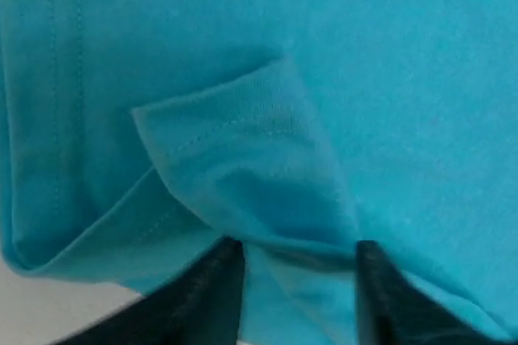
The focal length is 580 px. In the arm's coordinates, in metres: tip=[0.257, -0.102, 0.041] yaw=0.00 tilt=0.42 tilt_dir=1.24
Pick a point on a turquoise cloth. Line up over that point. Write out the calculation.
Turquoise cloth: at (499, 55)
Where the gripper would land: (295, 232)
Offset right in the image ≈ 0.058 m
Offset up in the image ≈ 0.043 m
Image right, in the arm's axes = (cos(yaw), sin(yaw)) = (cos(0.00), sin(0.00)) = (1.000, 0.000)
Image up, in the arm's axes = (-sin(yaw), cos(yaw)) = (0.000, 1.000)
Move = offset right × image right + offset up × image up = 0.058 × (1.000, 0.000) + 0.043 × (0.000, 1.000) = (0.058, 0.043) m
Target = tip + move = (0.257, -0.102) + (0.058, 0.043) = (0.315, -0.059) m
Length of the move = √(0.058² + 0.043²) = 0.072 m
Already lined up (within 0.02 m)? 0.072 ≥ 0.02, so no
